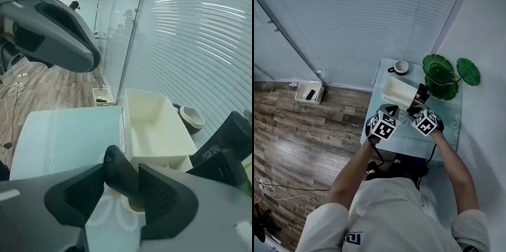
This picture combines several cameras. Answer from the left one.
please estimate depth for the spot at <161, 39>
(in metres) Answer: 0.475
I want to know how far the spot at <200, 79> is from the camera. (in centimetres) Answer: 35.0
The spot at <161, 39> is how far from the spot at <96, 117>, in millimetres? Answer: 621
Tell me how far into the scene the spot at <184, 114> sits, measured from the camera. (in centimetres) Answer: 29.0
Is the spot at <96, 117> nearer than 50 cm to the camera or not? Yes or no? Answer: yes
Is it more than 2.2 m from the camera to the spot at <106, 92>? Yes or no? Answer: no
